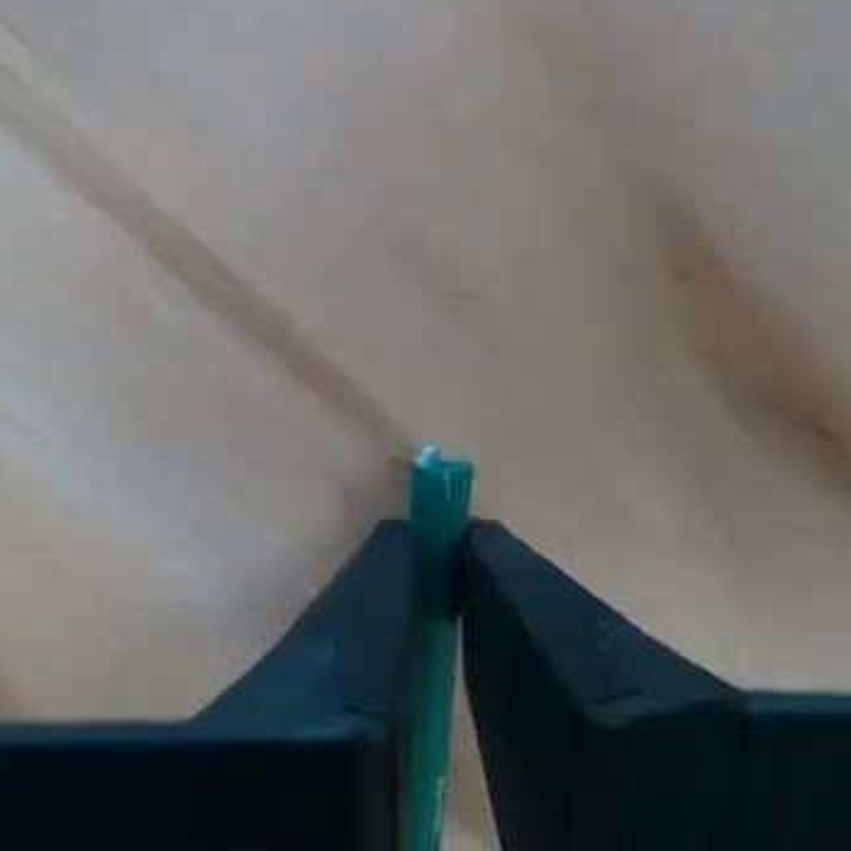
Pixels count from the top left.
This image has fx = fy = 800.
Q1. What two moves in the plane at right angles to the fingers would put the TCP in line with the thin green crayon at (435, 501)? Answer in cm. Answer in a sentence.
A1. It needs 0.1 centimetres right and 0.8 centimetres up.

